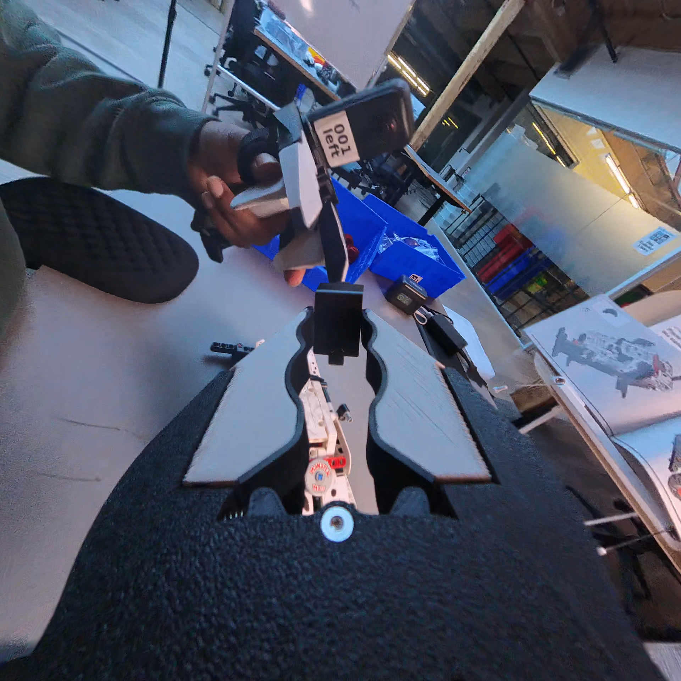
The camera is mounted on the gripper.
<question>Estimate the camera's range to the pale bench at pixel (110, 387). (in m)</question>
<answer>0.236 m.</answer>
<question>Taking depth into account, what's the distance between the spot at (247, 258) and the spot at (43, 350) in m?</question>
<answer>0.277 m.</answer>
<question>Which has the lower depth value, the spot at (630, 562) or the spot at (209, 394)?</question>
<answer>The spot at (209, 394).</answer>
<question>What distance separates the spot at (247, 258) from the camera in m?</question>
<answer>0.449 m.</answer>
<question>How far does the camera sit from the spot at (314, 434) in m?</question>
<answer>0.213 m.</answer>
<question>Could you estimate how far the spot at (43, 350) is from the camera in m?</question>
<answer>0.225 m.</answer>
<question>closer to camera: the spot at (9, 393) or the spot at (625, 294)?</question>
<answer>The spot at (9, 393).</answer>
